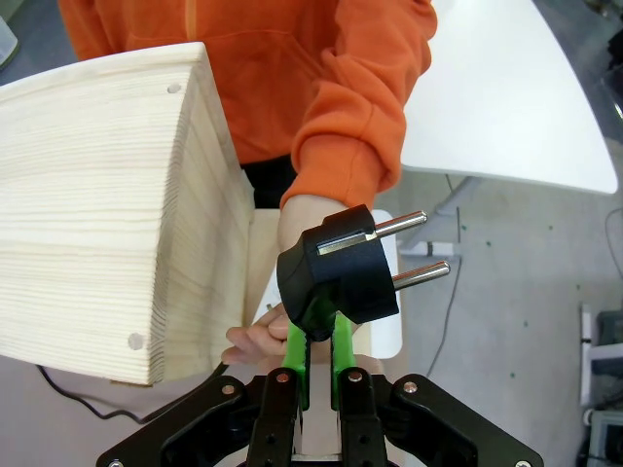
Query: How far away from the viewer does the surface at (65, 89) sit? Report lengths in metres.
Result: about 0.18 m
Query: How far away from the viewer does the surface at (445, 231) sit? Report lengths in metres.
Result: about 1.49 m
Query: How far away from the viewer does the surface at (59, 82) sit? Report lengths in metres.
Result: about 0.18 m
Query: How far away from the viewer does the surface at (231, 190) sit? Report lengths in metres.
Result: about 0.33 m
Query: How far away from the viewer does the surface at (595, 331) sit? Report lengths in metres.
Result: about 1.36 m
